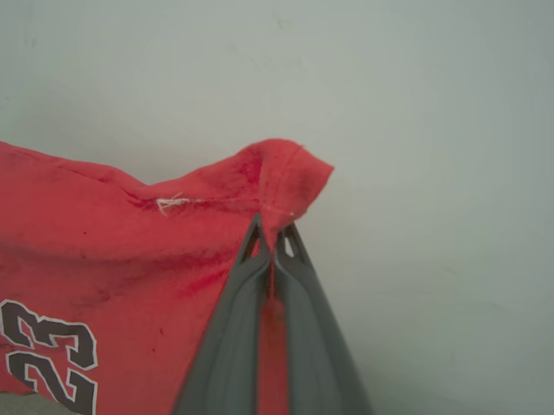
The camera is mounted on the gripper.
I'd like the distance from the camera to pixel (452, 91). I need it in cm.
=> 21.0
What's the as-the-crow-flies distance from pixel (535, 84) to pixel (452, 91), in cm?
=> 5.3
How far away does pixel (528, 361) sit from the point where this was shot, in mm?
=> 298
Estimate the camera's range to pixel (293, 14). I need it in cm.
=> 21.6
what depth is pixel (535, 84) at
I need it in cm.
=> 19.3
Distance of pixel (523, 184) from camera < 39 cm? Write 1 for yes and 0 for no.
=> 1
